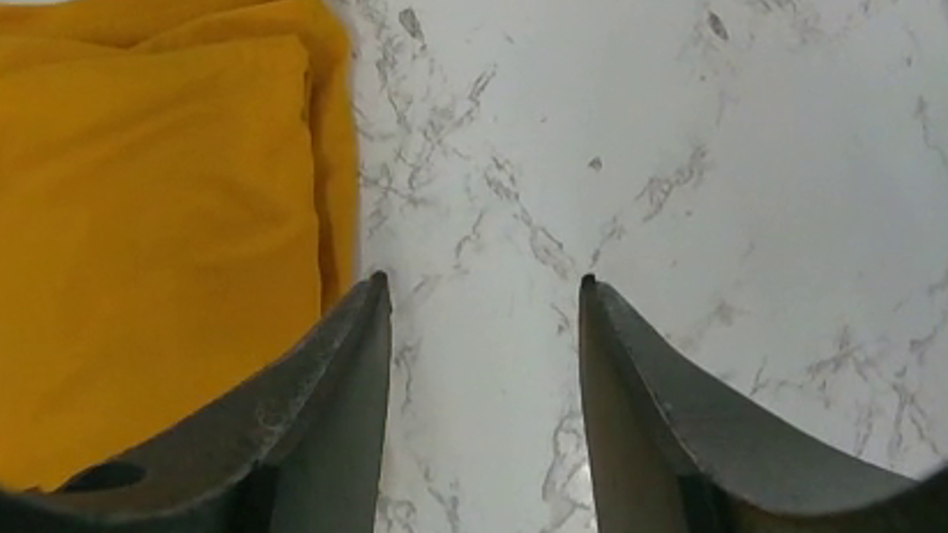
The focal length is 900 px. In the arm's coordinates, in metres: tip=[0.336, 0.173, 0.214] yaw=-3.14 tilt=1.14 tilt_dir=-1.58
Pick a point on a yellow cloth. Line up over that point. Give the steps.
Yellow cloth: pixel (49, 222)
Spot straight below the gripper: (477, 376)
Error right in the image ~ -0.151 m
Error up in the image ~ 0.050 m
Image right, in the arm's axes = (cos(yaw), sin(yaw)) = (cos(-3.14), sin(-3.14)) = (-1.000, -0.002)
Image up, in the arm's axes = (-sin(yaw), cos(yaw)) = (0.002, -1.000)
Move = error right * image right + error up * image up = -0.151 * (-1.000, -0.002) + 0.050 * (0.002, -1.000) = (0.151, -0.050) m
Goal = tip + move = (0.336, 0.173) + (0.151, -0.050) = (0.487, 0.123) m
Length of the move = sqrt(0.151**2 + (-0.050)**2) = 0.159 m
Lined up to begin with (within 0.02 m)? 0.159 >= 0.02, so no
